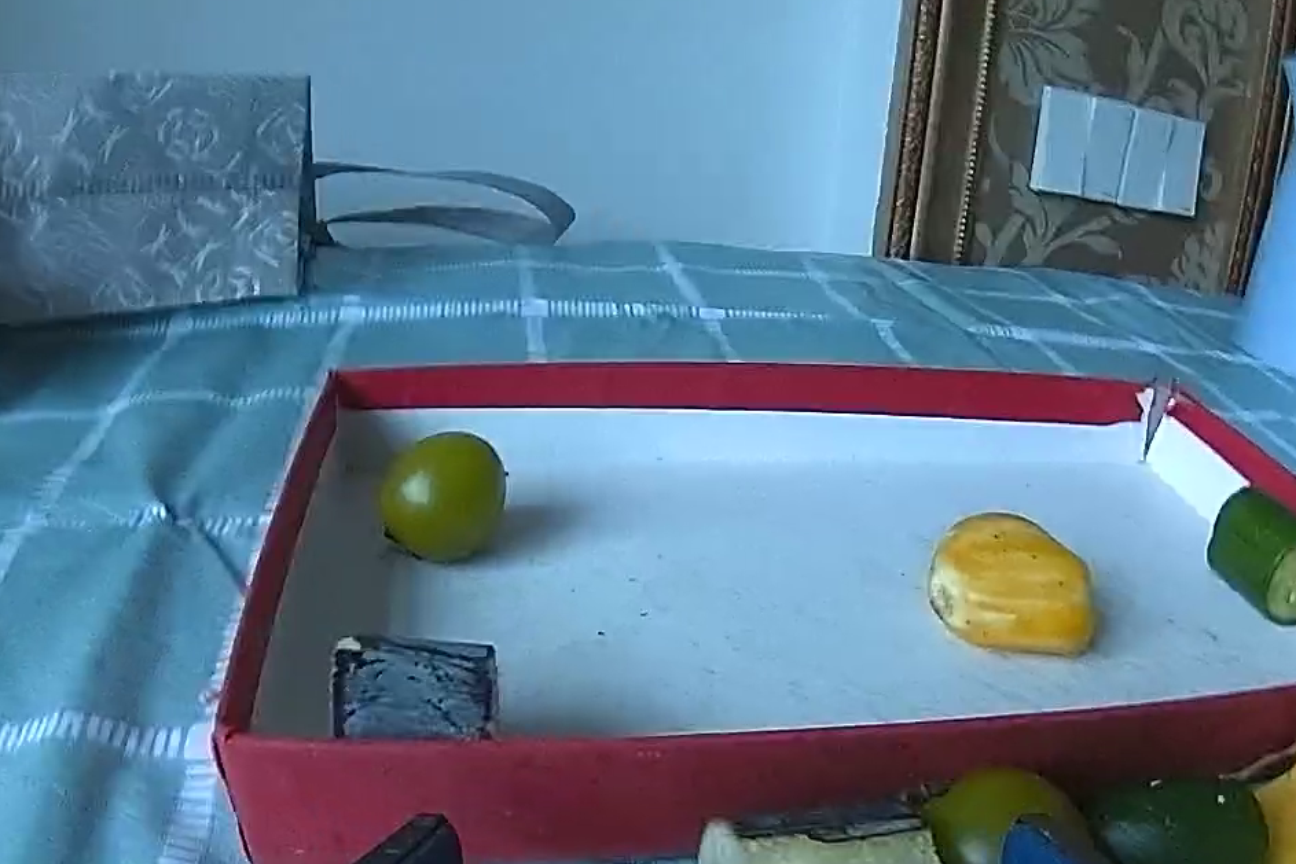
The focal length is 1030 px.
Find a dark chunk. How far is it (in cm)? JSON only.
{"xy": [414, 690], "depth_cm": 17.6}
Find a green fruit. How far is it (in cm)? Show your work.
Location: (440, 496)
Edge pixels: (443, 433), (443, 563)
Apparent size = 563 - 433 = 130 px
Actual size ~ 3.5 cm
Distance = focal length * actual size / apparent size = 1030 * 3.5 / 130 = 27.7 cm
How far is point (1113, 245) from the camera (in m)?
0.827
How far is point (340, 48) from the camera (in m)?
0.653
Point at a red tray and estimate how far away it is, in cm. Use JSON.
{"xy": [606, 790], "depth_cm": 17.7}
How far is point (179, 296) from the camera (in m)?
0.440
